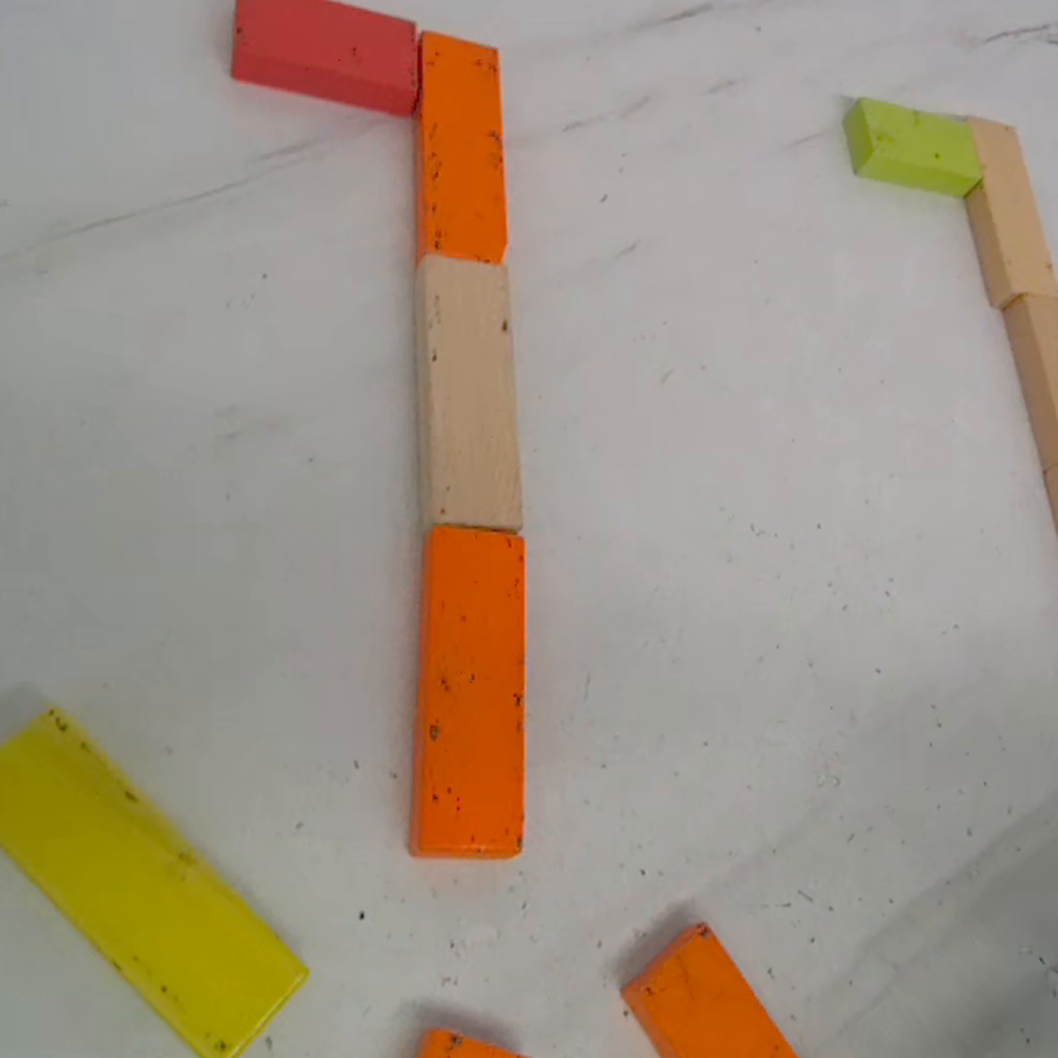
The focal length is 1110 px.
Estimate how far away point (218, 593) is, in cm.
31.0
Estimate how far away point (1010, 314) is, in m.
0.49
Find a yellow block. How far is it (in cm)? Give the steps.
Pixel: (48, 801)
Edges: (2, 747), (265, 1024)
Apparent size = √((265 - 2)² + (1024 - 747)²) = 382 px
True size ≈ 8.8 cm
Distance = focal length × true size / apparent size = 1110 × 8.8 / 382 = 25.6 cm
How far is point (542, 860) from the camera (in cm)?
32.2
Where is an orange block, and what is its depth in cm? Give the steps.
Pixel: (467, 821)
Edges: (467, 855), (476, 528)
Apparent size = √((476 - 467)² + (855 - 528)²) = 327 px
True size ≈ 8.8 cm
Distance = focal length × true size / apparent size = 1110 × 8.8 / 327 = 29.9 cm
